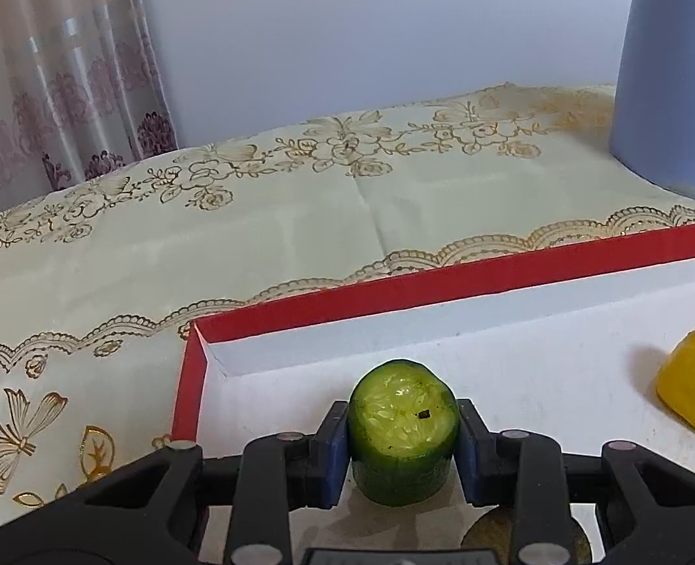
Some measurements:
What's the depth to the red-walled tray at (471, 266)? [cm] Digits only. 20.1
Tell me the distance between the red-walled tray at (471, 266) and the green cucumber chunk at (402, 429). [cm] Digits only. 9.0
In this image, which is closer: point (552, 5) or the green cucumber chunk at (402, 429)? green cucumber chunk at (402, 429)
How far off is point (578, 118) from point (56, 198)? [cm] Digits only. 51.0
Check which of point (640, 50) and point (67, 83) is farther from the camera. point (67, 83)
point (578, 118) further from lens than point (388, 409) yep
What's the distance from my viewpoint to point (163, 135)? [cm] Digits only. 114.8
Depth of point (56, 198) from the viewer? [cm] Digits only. 42.4
